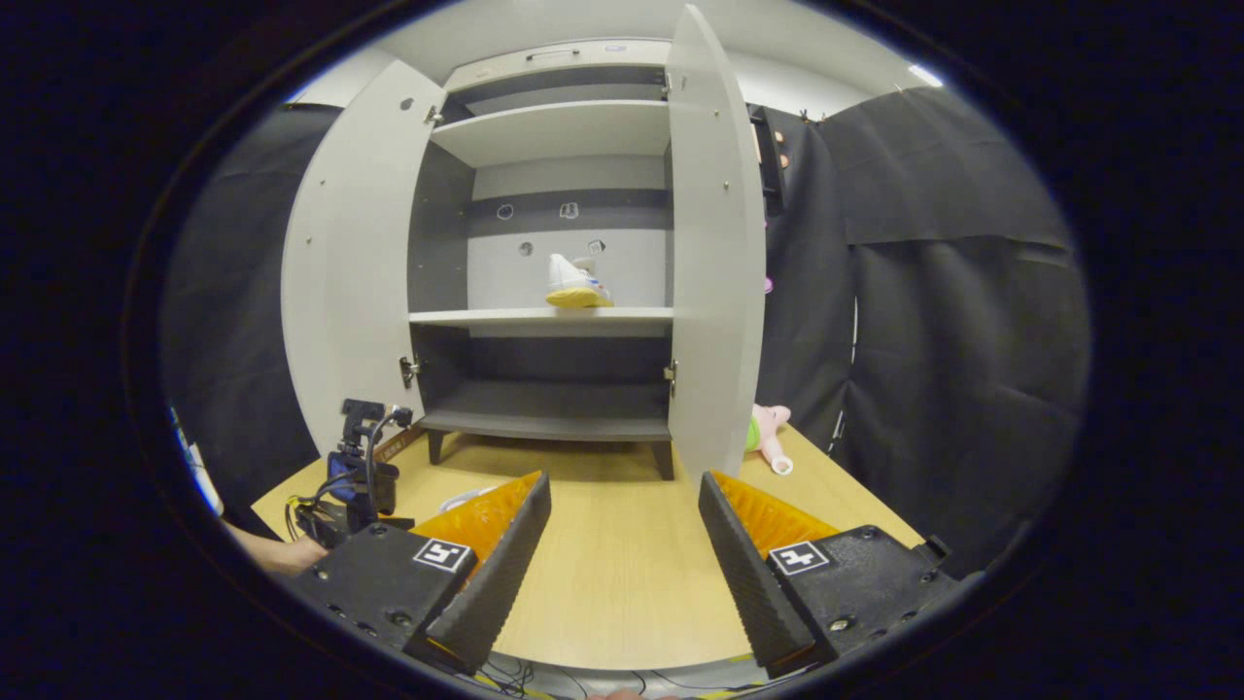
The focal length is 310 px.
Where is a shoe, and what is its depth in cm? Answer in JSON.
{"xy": [575, 285], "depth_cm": 39.4}
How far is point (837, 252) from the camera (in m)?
0.867
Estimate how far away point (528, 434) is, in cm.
47.0
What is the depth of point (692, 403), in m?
0.356
